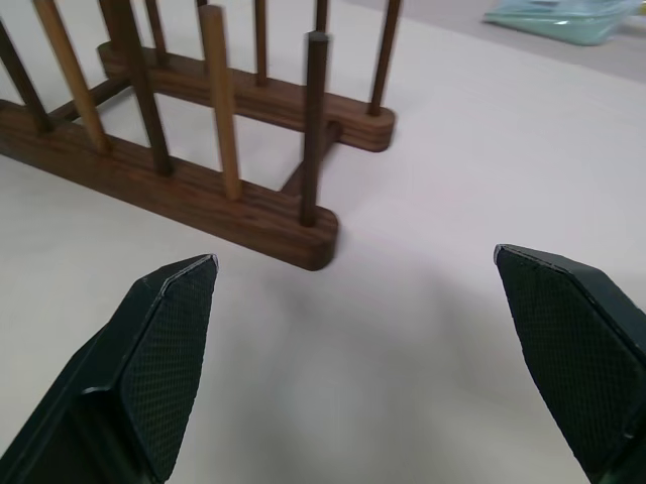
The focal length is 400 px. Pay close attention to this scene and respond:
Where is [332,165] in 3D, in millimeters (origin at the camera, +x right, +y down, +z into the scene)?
(8, -42, 225)

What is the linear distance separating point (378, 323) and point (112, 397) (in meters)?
0.112

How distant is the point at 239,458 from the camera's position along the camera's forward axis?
0.117 meters

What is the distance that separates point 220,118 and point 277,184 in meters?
0.064

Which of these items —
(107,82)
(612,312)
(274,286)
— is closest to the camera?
(612,312)

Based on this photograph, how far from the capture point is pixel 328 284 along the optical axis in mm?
168

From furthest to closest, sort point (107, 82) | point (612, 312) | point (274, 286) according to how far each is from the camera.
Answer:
point (107, 82)
point (274, 286)
point (612, 312)

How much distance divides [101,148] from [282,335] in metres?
0.131

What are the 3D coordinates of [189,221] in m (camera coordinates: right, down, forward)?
(-0.060, -0.009, 0.184)

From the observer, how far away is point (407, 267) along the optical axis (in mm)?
174

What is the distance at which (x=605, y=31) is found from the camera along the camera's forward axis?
378 mm

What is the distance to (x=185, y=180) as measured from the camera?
18.4 centimetres

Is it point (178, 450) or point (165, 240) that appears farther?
point (165, 240)

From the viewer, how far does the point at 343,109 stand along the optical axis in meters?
0.238

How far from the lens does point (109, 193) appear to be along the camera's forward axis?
0.198 m

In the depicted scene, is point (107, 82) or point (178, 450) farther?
point (107, 82)

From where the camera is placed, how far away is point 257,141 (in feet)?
0.785

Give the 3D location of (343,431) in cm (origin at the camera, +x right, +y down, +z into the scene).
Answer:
(0.8, 6.1, 12.7)

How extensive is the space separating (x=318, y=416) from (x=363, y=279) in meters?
0.060

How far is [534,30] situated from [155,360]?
1.501ft

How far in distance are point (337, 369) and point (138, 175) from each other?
125 mm

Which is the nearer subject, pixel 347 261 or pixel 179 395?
pixel 179 395

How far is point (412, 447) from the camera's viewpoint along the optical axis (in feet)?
0.401
